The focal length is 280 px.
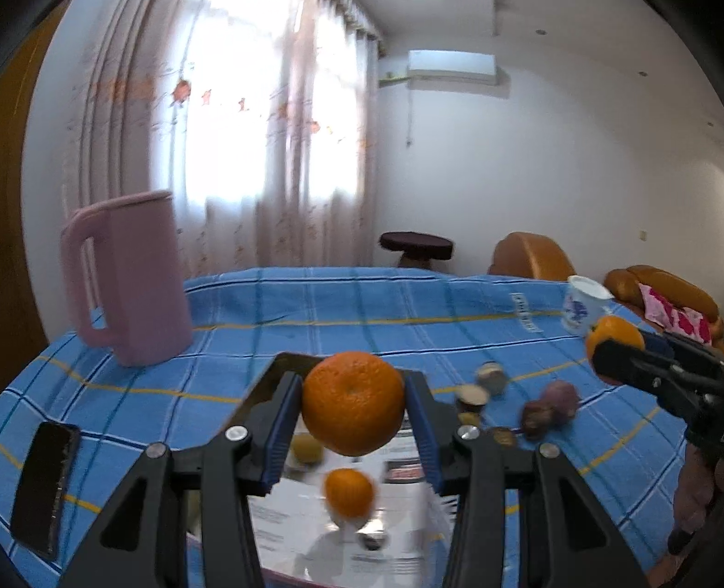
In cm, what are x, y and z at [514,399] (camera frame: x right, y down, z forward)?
(17.9, 12.0, 27.6)

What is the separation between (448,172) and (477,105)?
74.7cm

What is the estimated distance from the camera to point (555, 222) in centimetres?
208.7

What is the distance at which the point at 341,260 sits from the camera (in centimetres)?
222.2

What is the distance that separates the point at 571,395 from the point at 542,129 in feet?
8.871

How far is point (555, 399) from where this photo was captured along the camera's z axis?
0.223m

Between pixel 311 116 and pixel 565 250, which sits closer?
pixel 311 116

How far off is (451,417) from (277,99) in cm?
152.3

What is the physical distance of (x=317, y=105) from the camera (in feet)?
4.855

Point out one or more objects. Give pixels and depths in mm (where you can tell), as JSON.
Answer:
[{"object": "black phone", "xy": [45, 489]}, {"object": "white cup", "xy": [585, 306], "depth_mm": 405}, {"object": "shiny rectangular tray", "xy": [407, 537], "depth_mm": 136}, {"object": "yellow fruit", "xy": [307, 448], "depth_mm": 191}, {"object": "pink jug", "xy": [130, 283], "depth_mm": 248}]

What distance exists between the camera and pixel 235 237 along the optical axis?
1160 mm

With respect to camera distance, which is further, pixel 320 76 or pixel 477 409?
pixel 320 76

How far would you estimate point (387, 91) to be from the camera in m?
2.223

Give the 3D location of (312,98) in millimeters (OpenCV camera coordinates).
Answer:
(-281, -1161, 1355)

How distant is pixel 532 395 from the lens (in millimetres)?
280

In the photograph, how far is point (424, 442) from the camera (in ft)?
0.264

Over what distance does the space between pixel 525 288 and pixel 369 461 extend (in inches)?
18.45

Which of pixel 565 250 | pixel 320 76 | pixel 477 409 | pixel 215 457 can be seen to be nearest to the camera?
pixel 215 457
